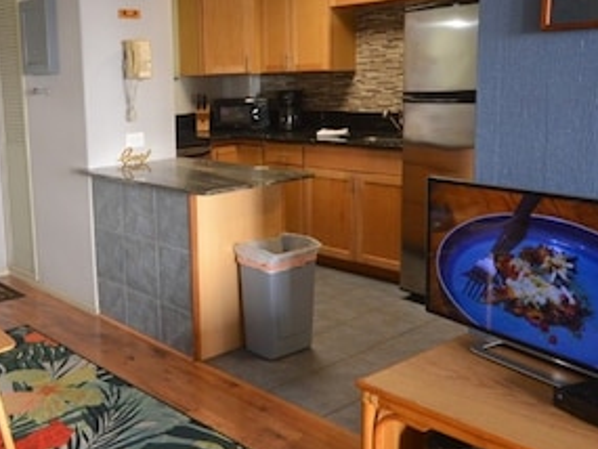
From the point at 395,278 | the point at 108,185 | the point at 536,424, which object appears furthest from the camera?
the point at 395,278

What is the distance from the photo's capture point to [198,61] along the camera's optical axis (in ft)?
17.6

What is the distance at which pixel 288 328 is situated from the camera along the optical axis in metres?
3.40

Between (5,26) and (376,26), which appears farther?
(376,26)

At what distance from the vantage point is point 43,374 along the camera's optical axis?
3.08 meters

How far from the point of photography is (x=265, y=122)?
18.3 feet

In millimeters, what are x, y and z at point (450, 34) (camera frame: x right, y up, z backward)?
(833, 1098, -4021)

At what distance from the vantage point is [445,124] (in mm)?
4088

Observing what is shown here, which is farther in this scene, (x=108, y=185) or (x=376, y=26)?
(x=376, y=26)

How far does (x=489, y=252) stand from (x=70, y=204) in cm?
270

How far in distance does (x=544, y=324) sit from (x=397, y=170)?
2.62 meters

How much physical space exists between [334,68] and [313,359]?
244 cm

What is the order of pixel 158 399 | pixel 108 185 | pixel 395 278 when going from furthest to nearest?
pixel 395 278, pixel 108 185, pixel 158 399

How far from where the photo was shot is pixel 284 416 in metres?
2.87

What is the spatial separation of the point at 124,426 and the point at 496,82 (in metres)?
1.88

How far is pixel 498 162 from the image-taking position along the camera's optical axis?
225cm

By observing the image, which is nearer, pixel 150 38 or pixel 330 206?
pixel 150 38

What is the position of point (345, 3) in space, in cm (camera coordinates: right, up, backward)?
(30, 156, -475)

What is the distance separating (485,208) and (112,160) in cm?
247

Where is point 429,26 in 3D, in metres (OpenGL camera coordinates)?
(0.74, 1.18, -4.11)

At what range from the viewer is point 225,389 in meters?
3.07

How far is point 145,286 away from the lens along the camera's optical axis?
3522 millimetres

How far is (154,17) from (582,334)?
298 centimetres
